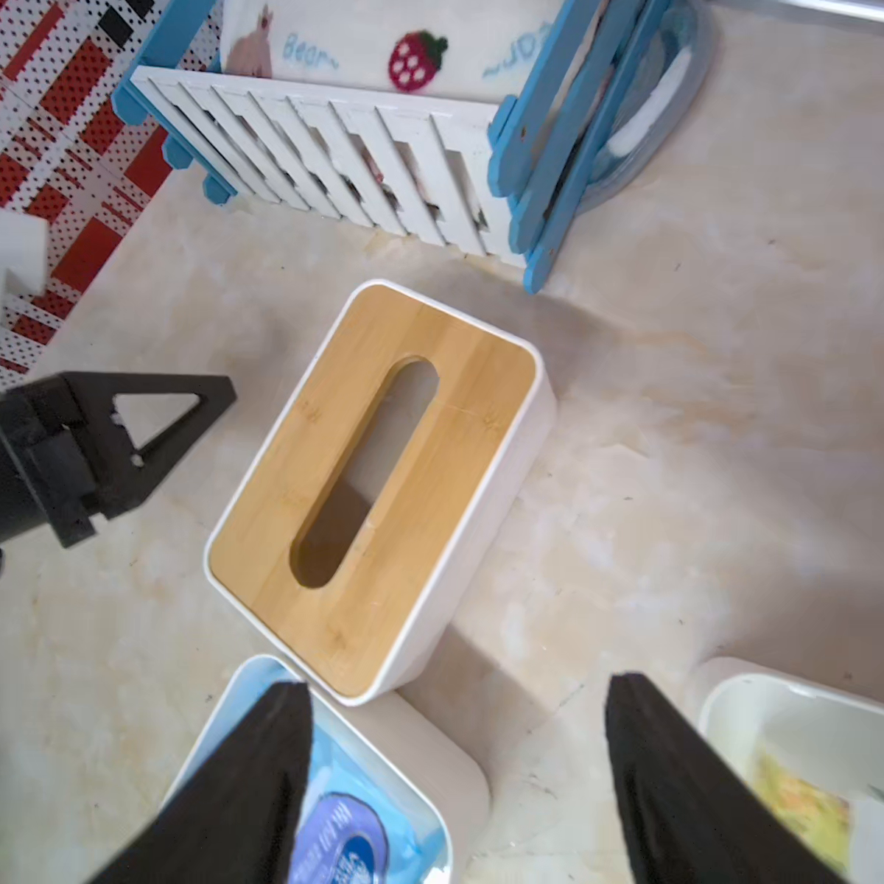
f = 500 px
Input: How should the TCP move, along its own three axes, to reach the blue tissue paper pack at 346,843? Report lengths in centimeters.
Output: left by 4 centimetres, down by 14 centimetres, forward by 5 centimetres
